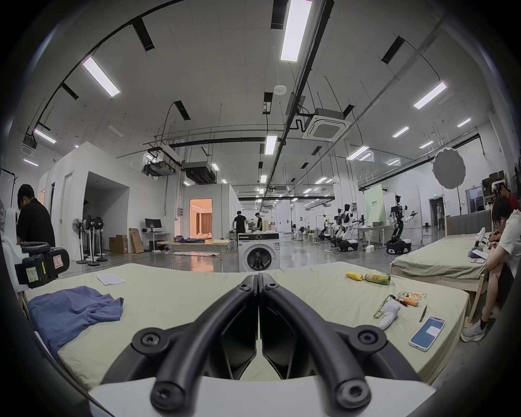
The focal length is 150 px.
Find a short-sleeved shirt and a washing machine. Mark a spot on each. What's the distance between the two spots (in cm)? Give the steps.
Short-sleeved shirt: pixel (239, 220), depth ~ 635.9 cm
Washing machine: pixel (259, 248), depth ~ 216.5 cm
Gap in the image plane ~ 86.2 cm
Depth gap = 635.9 - 216.5 = 419.4 cm
Total distance = sqrt(gap in the image plane**2 + depth gap**2) = sqrt(86.2**2 + 419.4**2) = 428.2 cm
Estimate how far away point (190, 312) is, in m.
0.499
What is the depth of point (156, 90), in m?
3.330
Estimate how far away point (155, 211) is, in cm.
566.1
